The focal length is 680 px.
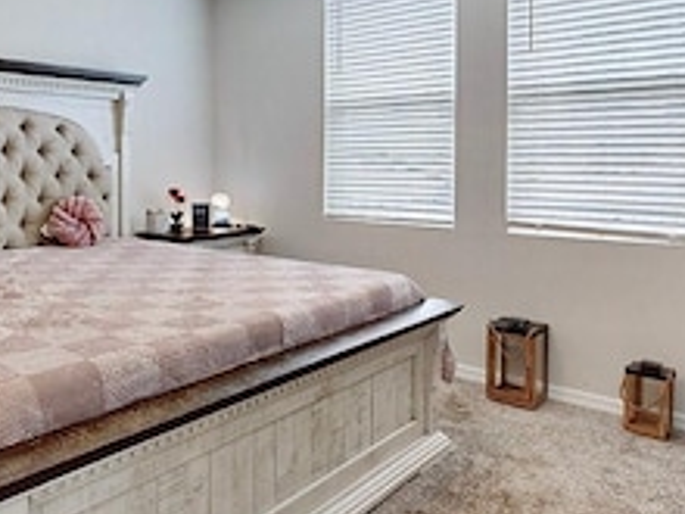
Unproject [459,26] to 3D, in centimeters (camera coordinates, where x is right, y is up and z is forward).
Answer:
(58, 128, 378)

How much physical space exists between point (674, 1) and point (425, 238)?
5.38 ft

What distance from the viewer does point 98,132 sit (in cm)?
387

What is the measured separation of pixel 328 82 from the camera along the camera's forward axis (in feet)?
14.0

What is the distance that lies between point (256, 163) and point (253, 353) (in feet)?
9.07

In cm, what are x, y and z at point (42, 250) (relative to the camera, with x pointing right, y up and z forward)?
(-155, 3, 325)

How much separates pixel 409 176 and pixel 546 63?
945 millimetres

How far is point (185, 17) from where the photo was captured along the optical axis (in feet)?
14.7

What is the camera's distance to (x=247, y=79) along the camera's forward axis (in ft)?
15.1

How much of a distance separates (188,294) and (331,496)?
80cm

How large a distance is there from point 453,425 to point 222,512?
162 cm

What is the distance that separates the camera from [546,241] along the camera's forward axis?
3.70 m

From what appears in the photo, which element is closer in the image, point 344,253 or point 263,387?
point 263,387

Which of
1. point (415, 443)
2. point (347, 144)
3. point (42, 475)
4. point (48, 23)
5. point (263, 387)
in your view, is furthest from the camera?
point (347, 144)

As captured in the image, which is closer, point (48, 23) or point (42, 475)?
point (42, 475)

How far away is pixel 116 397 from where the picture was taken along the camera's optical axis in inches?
63.9

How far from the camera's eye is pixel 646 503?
9.12 ft

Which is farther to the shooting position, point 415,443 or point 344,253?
point 344,253

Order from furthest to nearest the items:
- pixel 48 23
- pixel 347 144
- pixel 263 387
pixel 347 144, pixel 48 23, pixel 263 387

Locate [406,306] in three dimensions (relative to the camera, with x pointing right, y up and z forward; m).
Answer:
(0.19, -0.17, 2.78)

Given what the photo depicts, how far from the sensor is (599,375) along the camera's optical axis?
3.66 metres

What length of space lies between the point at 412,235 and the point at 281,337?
6.71ft

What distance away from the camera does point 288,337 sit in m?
2.18
